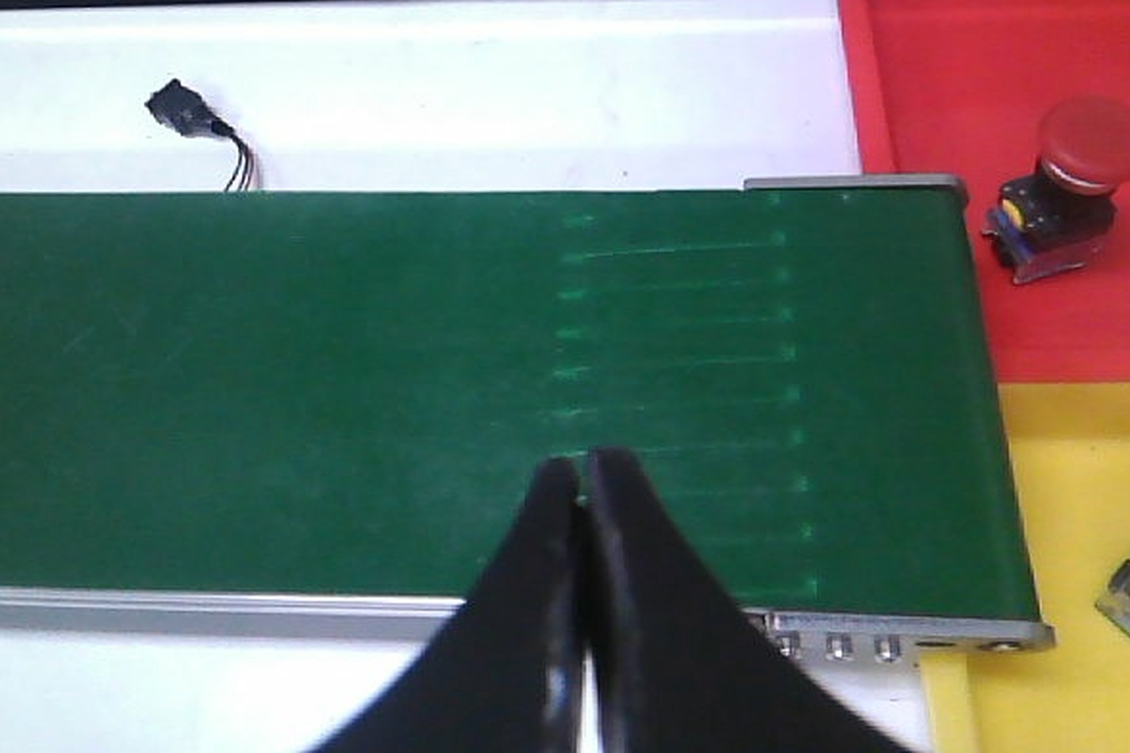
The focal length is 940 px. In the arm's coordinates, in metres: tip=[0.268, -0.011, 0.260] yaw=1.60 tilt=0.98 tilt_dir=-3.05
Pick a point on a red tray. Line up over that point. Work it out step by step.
Red tray: pixel (929, 45)
Where the gripper would land: (666, 747)
Offset right in the picture ≈ 0.147 m
Offset up in the picture ≈ 0.301 m
Picture right, in the arm's axes = (cos(yaw), sin(yaw)) = (cos(1.60), sin(1.60)) = (-0.029, 1.000)
Picture up, in the arm's axes = (-sin(yaw), cos(yaw)) = (-1.000, -0.029)
Move = offset right × picture right + offset up × picture up = 0.147 × (-0.029, 1.000) + 0.301 × (-1.000, -0.029) = (-0.305, 0.138) m
Target = tip + move = (0.268, -0.011) + (-0.305, 0.138) = (-0.037, 0.127) m
Distance to move = √((-0.305)² + 0.138²) = 0.335 m
Lined up before the move (within 0.02 m)? 0.335 ≥ 0.02, so no
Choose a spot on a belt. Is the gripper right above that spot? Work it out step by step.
Belt: pixel (258, 371)
Where the gripper would land: (666, 747)
Offset right in the picture ≈ -0.128 m
Offset up in the picture ≈ 0.119 m
Picture right, in the arm's axes = (cos(yaw), sin(yaw)) = (cos(1.60), sin(1.60)) = (-0.029, 1.000)
Picture up, in the arm's axes = (-sin(yaw), cos(yaw)) = (-1.000, -0.029)
Move = offset right × picture right + offset up × picture up = -0.128 × (-0.029, 1.000) + 0.119 × (-1.000, -0.029) = (-0.115, -0.131) m
Target = tip + move = (0.268, -0.011) + (-0.115, -0.131) = (0.153, -0.142) m
Distance to move = √((-0.115)² + (-0.131)²) = 0.174 m
Lined up (within 0.02 m)? 0.174 ≥ 0.02, so no
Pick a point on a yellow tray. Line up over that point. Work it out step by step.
Yellow tray: pixel (1063, 602)
Where the gripper would land: (666, 747)
Offset right in the picture ≈ 0.134 m
Offset up in the picture ≈ 0.047 m
Picture right, in the arm's axes = (cos(yaw), sin(yaw)) = (cos(1.60), sin(1.60)) = (-0.029, 1.000)
Picture up, in the arm's axes = (-sin(yaw), cos(yaw)) = (-1.000, -0.029)
Move = offset right × picture right + offset up × picture up = 0.134 × (-0.029, 1.000) + 0.047 × (-1.000, -0.029) = (-0.051, 0.133) m
Target = tip + move = (0.268, -0.011) + (-0.051, 0.133) = (0.217, 0.122) m
Distance to move = √((-0.051)² + 0.133²) = 0.142 m
Lined up before the move (within 0.02 m)? 0.142 ≥ 0.02, so no
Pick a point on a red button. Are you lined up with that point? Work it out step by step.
Red button: pixel (1073, 177)
Where the gripper would land: (666, 747)
Offset right in the picture ≈ 0.155 m
Offset up in the picture ≈ 0.170 m
Picture right, in the arm's axes = (cos(yaw), sin(yaw)) = (cos(1.60), sin(1.60)) = (-0.029, 1.000)
Picture up, in the arm's axes = (-sin(yaw), cos(yaw)) = (-1.000, -0.029)
Move = offset right × picture right + offset up × picture up = 0.155 × (-0.029, 1.000) + 0.170 × (-1.000, -0.029) = (-0.174, 0.150) m
Target = tip + move = (0.268, -0.011) + (-0.174, 0.150) = (0.094, 0.139) m
Distance to move = √((-0.174)² + 0.150²) = 0.230 m
Lined up (within 0.02 m)? 0.230 ≥ 0.02, so no
